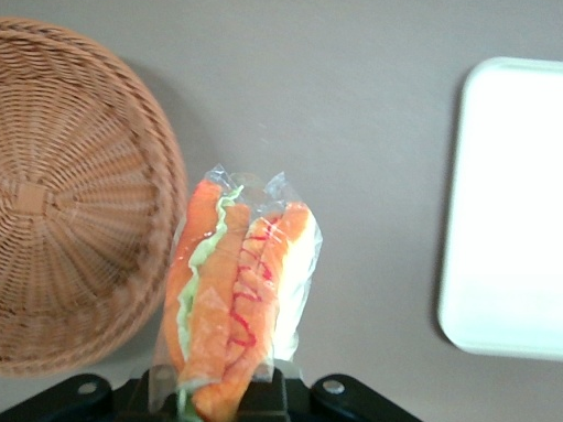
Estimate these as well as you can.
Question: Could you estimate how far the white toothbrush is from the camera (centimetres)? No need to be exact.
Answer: Not in this picture

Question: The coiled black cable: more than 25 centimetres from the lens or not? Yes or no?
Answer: Not in frame

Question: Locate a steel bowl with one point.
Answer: Can't see any steel bowl

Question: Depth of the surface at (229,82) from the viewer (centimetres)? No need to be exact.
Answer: 39 centimetres

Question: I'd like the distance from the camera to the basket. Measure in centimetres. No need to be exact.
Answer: 37 centimetres

